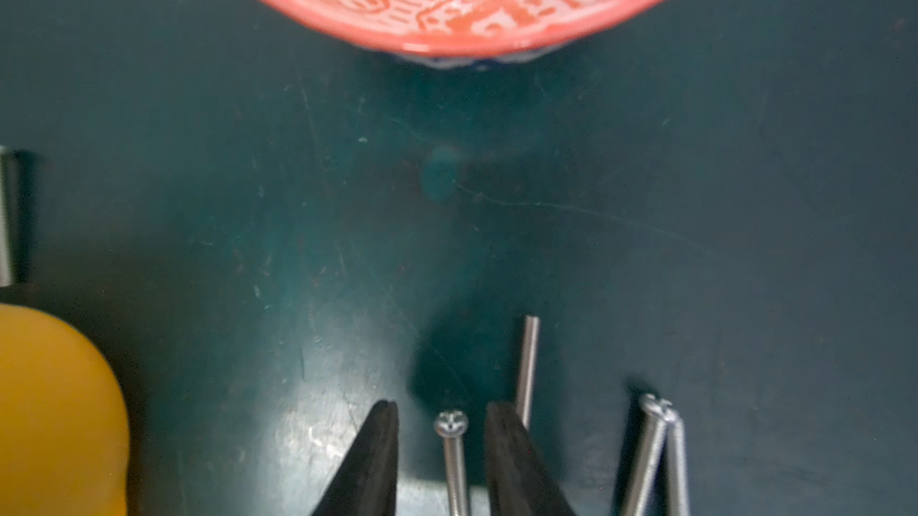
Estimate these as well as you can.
Q: Quick one: lateral offset from the jaws to the screw located at (457, 472) in centimetres?
A: Right: 0.7 centimetres
Q: Before grasping, in my camera's picture, do I need to go up or down to point straight at the screw located at (457, 472)?
1: up 2: down
A: 2
